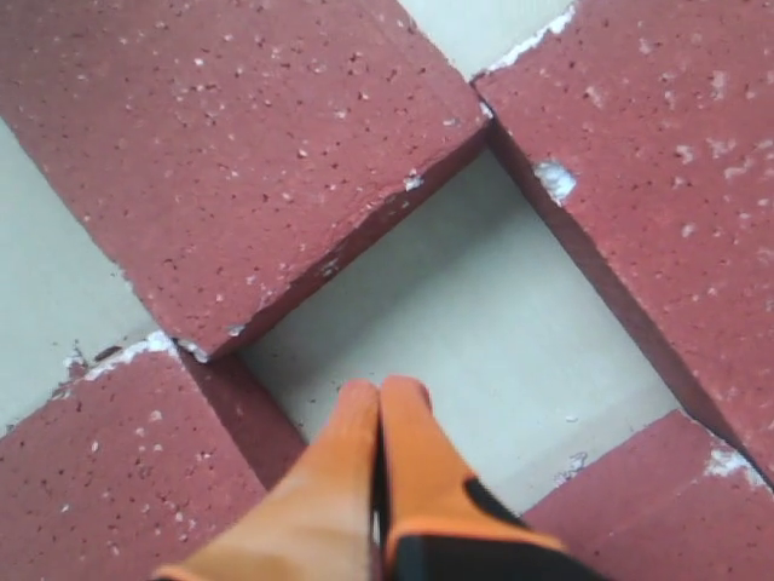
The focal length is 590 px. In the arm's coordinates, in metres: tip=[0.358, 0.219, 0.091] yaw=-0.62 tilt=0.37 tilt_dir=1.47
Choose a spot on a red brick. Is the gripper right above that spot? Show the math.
Red brick: at (125, 472)
Going straight down, the gripper lands at: (431, 341)
Offset right in the image ≈ -0.089 m
Offset up in the image ≈ -0.037 m
Image right, in the arm's axes = (cos(yaw), sin(yaw)) = (cos(-0.62), sin(-0.62)) = (0.814, -0.581)
Image up, in the arm's axes = (-sin(yaw), cos(yaw)) = (0.581, 0.814)
Move = offset right × image right + offset up × image up = -0.089 × (0.814, -0.581) + (-0.037) × (0.581, 0.814) = (-0.094, 0.022) m
Target = tip + move = (0.358, 0.219) + (-0.094, 0.022) = (0.264, 0.241) m
Distance to move = √((-0.094)² + 0.022²) = 0.097 m
Lined up (within 0.02 m)? 0.097 ≥ 0.02, so no
